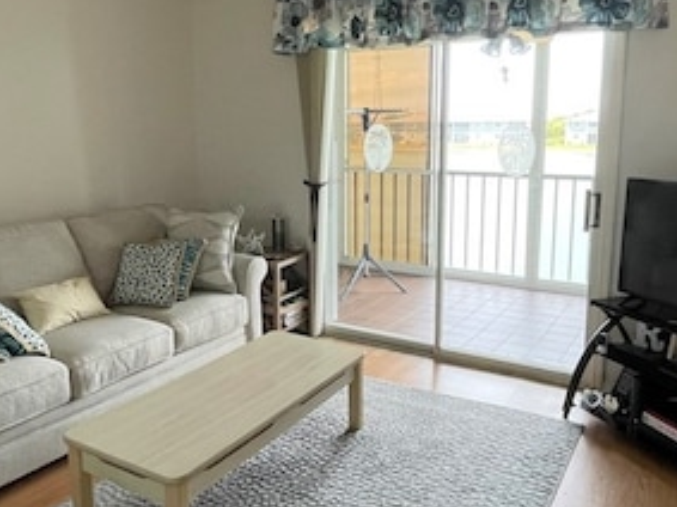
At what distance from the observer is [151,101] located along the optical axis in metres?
4.04

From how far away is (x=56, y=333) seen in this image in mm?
2834

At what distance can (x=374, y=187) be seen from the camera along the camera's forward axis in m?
5.28

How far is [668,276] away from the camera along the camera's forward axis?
2654mm

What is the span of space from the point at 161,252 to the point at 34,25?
1.43 m

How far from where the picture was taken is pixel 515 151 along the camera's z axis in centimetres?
473

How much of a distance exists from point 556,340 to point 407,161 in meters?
1.80

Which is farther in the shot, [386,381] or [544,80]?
[544,80]

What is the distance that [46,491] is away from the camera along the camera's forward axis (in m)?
2.45

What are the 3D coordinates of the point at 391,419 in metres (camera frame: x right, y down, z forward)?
(0.25, 0.78, 2.96)

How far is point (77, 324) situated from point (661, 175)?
290 cm

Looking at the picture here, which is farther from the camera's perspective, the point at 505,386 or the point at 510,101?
the point at 510,101

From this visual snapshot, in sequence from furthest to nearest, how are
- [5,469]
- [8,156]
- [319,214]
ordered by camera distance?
[319,214], [8,156], [5,469]

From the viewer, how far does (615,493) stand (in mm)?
2411

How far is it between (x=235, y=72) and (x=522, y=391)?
2.74 metres

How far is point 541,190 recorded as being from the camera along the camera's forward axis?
191 inches

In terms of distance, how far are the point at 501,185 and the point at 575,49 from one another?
122cm

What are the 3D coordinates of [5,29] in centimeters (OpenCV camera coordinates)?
(-176, -119, 316)

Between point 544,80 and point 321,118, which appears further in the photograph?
point 544,80

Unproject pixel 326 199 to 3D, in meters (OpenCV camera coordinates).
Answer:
(-0.08, -0.37, 3.98)

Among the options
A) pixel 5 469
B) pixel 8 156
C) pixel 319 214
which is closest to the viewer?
pixel 5 469

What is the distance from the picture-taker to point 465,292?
5.03 meters

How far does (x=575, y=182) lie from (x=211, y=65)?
285cm
